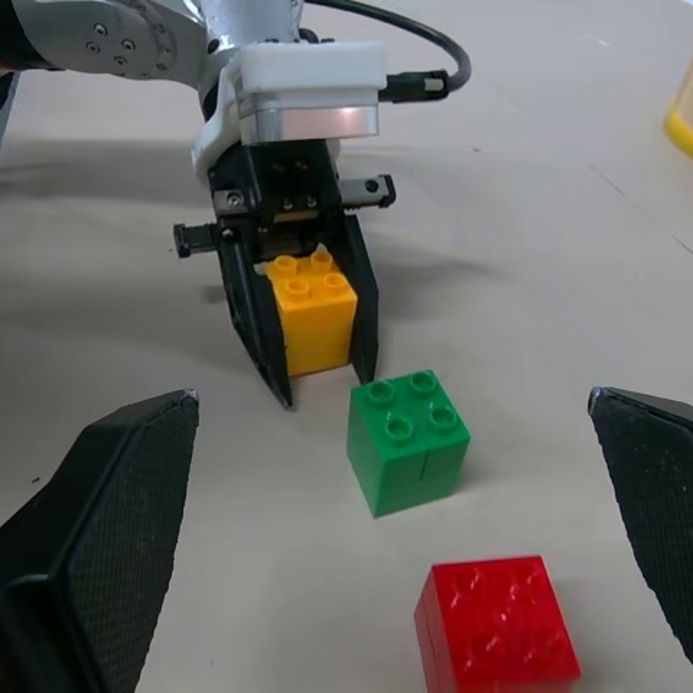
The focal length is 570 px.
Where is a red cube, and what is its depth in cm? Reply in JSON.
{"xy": [495, 625], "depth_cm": 14.1}
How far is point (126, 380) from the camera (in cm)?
23.1
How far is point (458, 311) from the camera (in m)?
0.270
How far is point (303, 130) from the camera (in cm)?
18.3
